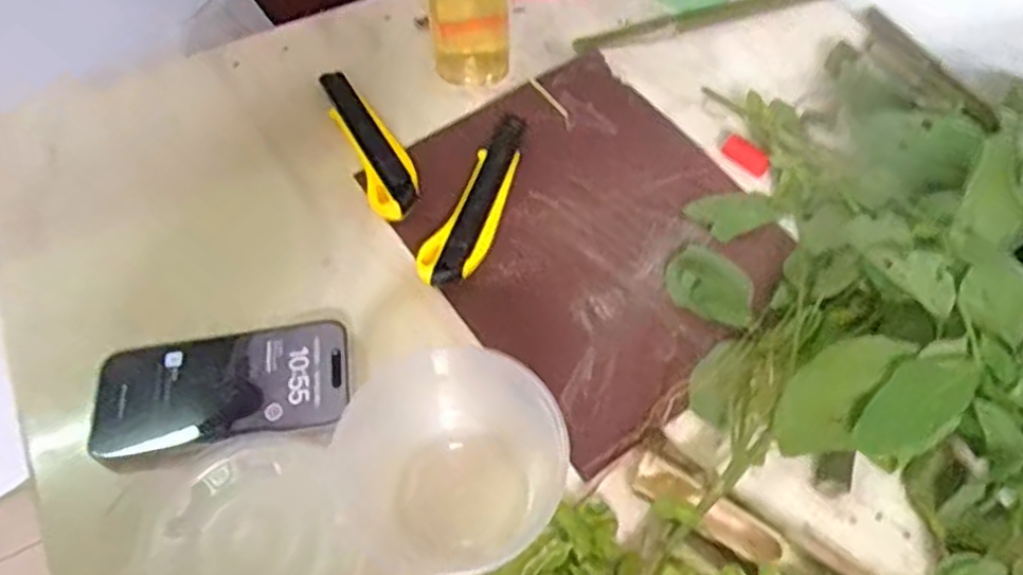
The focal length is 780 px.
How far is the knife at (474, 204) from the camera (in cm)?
52.5
